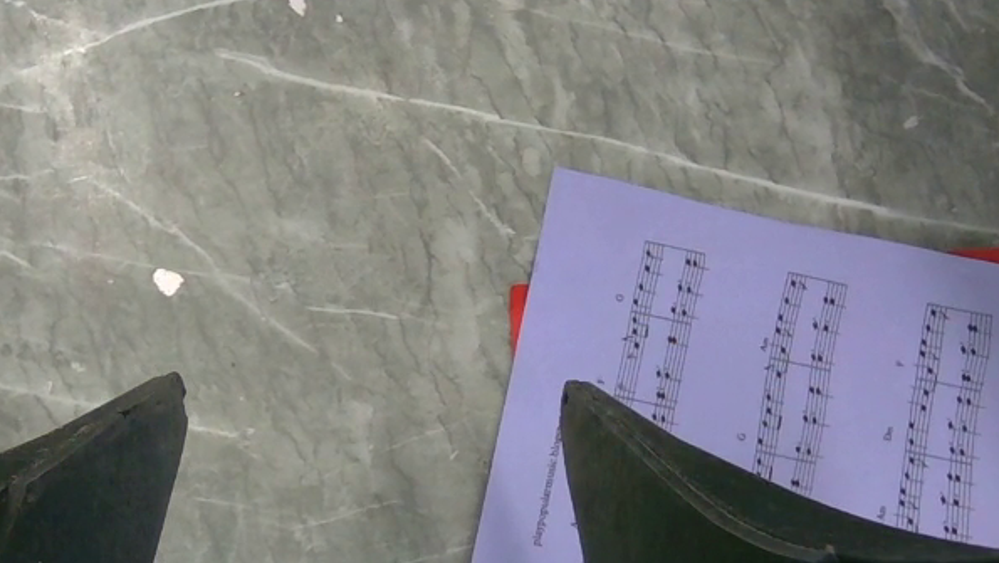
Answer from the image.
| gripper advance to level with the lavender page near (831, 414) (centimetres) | 5.4 |
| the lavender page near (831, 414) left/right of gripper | right |
